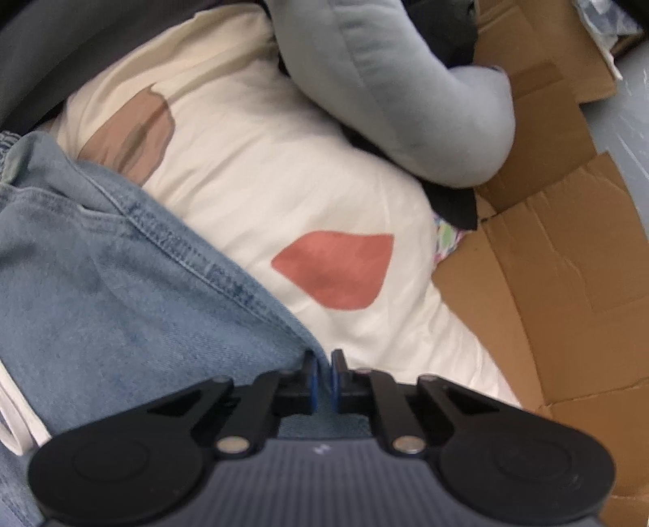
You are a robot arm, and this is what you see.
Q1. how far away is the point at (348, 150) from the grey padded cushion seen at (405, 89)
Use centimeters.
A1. About 6.0 centimetres

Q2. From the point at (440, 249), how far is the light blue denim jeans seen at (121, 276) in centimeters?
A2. About 25.3 centimetres

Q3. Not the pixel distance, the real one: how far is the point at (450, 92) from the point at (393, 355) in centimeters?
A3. About 18.7 centimetres

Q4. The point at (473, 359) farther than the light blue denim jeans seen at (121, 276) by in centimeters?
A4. About 11.5 centimetres

